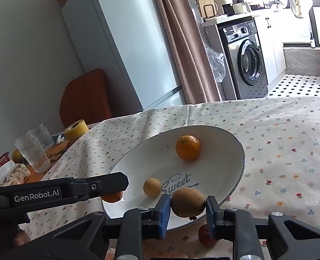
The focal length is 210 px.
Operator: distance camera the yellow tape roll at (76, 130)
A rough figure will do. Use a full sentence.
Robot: The yellow tape roll at (76, 130) sits 619 mm from the camera.
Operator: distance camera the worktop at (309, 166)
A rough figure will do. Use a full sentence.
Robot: The worktop at (309, 166) sits 216 mm from the camera.
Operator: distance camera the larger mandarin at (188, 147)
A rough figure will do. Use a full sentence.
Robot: The larger mandarin at (188, 147) sits 311 mm from the camera.
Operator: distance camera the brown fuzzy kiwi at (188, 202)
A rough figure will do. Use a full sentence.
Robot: The brown fuzzy kiwi at (188, 202) sits 121 mm from the camera.
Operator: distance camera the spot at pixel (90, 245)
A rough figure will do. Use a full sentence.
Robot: The spot at pixel (90, 245) sits 63 mm from the camera.
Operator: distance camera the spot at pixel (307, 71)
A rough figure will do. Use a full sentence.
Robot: The spot at pixel (307, 71) sits 2043 mm from the camera.
